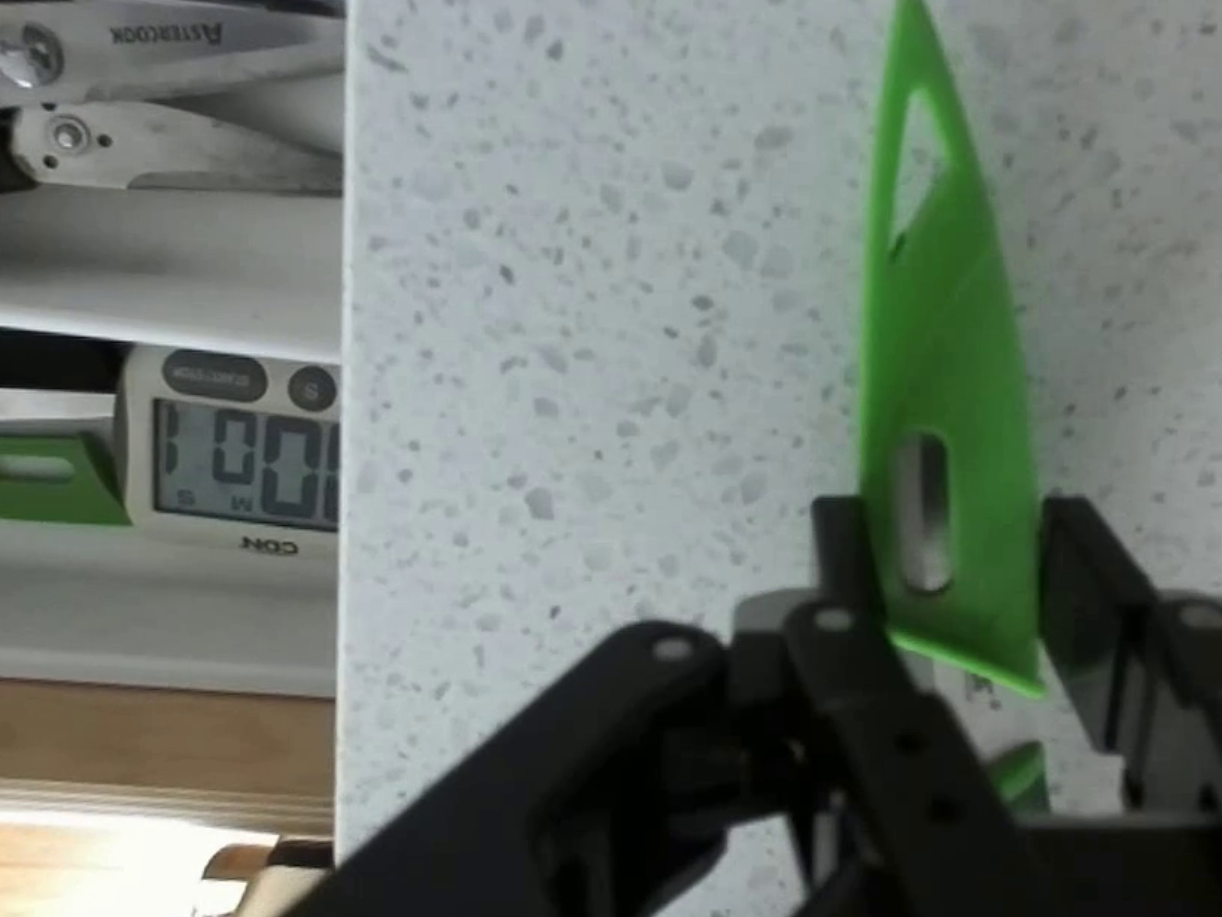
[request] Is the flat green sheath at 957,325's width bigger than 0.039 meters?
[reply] no
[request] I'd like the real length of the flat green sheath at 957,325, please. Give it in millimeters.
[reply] around 91 millimeters
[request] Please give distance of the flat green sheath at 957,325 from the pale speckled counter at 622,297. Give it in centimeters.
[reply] Around 5.1 centimeters.
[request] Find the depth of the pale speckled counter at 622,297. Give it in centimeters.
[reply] Roughly 16.5 centimeters from the viewpoint.
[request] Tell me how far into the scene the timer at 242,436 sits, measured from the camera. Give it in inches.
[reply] It's about 12.2 inches away.
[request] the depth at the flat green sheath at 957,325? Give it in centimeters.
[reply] The depth is 14.9 centimeters.
